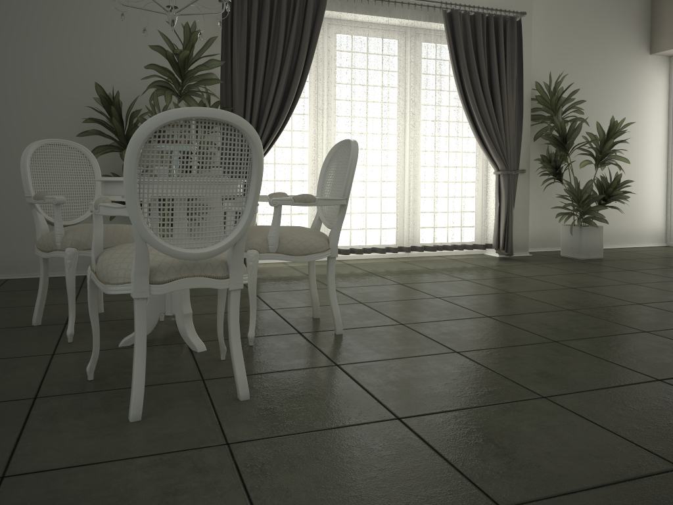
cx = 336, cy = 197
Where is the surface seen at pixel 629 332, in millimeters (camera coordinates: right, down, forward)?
(1608, 740, 3187)

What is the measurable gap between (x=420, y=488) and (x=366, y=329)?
1.68 m

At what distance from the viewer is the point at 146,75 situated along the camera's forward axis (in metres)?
5.14

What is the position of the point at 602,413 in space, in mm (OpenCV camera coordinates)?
(941, 765, 2054)

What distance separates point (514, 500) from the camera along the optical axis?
4.89 ft

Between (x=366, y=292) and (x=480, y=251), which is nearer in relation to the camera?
(x=366, y=292)

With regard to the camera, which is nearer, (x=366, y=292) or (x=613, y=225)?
(x=366, y=292)

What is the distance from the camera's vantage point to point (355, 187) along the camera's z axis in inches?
229

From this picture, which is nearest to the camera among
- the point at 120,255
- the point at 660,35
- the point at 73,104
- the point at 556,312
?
the point at 120,255

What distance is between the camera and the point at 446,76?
6106 millimetres

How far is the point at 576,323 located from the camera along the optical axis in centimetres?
338

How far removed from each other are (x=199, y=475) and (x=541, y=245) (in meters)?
6.13

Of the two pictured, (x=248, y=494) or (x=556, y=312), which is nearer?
(x=248, y=494)

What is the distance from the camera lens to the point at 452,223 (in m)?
6.13

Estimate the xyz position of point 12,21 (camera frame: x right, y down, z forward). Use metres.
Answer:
(-2.67, -1.45, 4.77)

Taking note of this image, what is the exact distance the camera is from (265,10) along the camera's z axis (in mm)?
5232

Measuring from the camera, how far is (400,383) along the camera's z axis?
2349 mm

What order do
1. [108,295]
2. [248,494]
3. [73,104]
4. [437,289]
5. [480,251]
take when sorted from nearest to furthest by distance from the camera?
1. [248,494]
2. [108,295]
3. [437,289]
4. [73,104]
5. [480,251]

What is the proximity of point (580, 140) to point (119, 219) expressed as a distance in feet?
17.8

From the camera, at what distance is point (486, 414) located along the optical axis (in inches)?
80.3

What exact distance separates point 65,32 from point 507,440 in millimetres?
4712

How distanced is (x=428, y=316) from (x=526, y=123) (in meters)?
3.74

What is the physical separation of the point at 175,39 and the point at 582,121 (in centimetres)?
420
